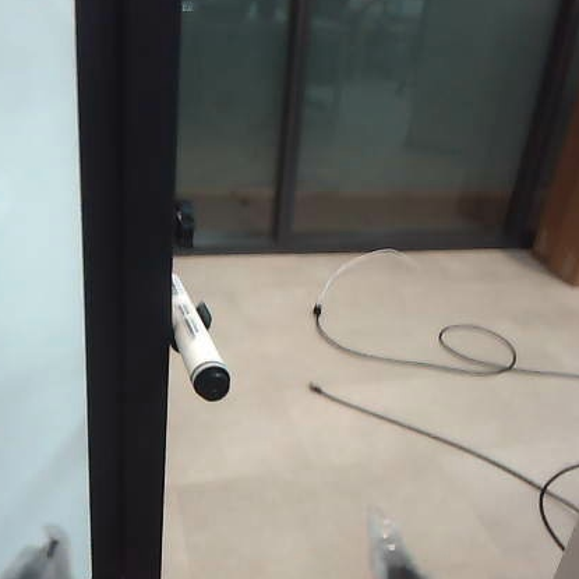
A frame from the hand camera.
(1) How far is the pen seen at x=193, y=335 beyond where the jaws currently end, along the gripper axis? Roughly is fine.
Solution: 17 centimetres in the pointing direction.
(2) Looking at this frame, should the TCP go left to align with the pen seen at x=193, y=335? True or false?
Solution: true
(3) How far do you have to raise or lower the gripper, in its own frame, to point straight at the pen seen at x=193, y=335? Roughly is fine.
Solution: The gripper should go 8 centimetres down.
